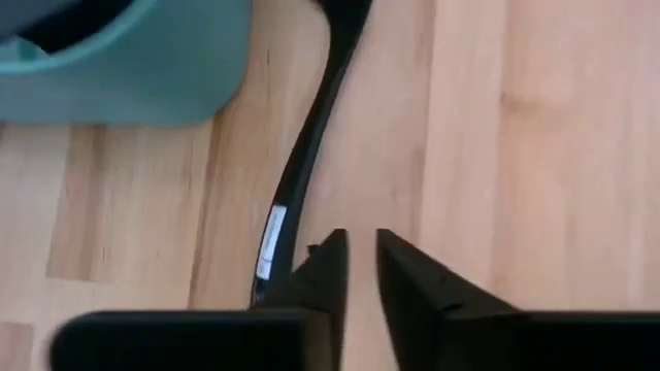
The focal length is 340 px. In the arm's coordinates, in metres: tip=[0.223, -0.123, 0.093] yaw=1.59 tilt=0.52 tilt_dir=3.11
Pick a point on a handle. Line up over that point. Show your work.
Handle: pixel (299, 175)
Spot straight below the gripper: (346, 246)
Gap right in the picture ≈ -0.028 m
Gap up in the picture ≈ 0.041 m
Picture right, in the arm's axes = (cos(yaw), sin(yaw)) = (cos(1.59), sin(1.59)) = (-0.019, 1.000)
Picture up, in the arm's axes = (-sin(yaw), cos(yaw)) = (-1.000, -0.019)
Move = gap right · picture right + gap up · picture up = -0.028 · (-0.019, 1.000) + 0.041 · (-1.000, -0.019) = (-0.040, -0.029) m
Goal = tip + move = (0.223, -0.123) + (-0.040, -0.029) = (0.183, -0.152) m
Distance to move = √((-0.040)² + (-0.029)²) = 0.049 m
Lined up before moving (within 0.02 m)? 0.049 ≥ 0.02, so no
